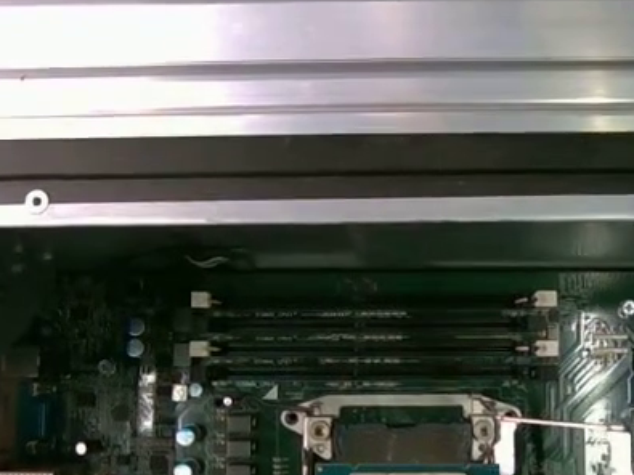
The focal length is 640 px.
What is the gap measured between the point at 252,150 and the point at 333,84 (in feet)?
0.638

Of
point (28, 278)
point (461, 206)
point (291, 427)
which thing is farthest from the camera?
point (291, 427)

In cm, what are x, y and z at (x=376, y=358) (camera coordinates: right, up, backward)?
(2.6, -5.2, -27.0)

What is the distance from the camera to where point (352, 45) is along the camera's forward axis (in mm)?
322

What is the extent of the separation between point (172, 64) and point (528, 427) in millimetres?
242

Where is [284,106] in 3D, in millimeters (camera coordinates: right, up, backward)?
(-15, 63, -320)

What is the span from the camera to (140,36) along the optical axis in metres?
0.335

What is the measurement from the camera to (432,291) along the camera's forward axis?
0.273m

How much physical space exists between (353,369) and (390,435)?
3.2 cm

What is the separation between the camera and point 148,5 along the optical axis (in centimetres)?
33.7

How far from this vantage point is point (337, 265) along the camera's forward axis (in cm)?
27.6

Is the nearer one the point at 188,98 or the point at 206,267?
the point at 206,267

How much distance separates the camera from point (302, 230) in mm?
141

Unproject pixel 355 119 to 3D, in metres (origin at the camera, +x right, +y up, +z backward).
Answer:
(0.019, 0.057, -0.314)

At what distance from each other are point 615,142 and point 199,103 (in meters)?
0.234

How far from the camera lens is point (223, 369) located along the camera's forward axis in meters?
0.275

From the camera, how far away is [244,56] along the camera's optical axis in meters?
0.327

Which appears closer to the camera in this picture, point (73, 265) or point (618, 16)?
point (73, 265)

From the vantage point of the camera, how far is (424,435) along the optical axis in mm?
260

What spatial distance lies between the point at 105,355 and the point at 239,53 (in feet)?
0.521

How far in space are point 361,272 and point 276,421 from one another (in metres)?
0.074

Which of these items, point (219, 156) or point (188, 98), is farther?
point (188, 98)

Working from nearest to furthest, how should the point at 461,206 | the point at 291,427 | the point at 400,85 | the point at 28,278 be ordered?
the point at 461,206 < the point at 28,278 < the point at 291,427 < the point at 400,85
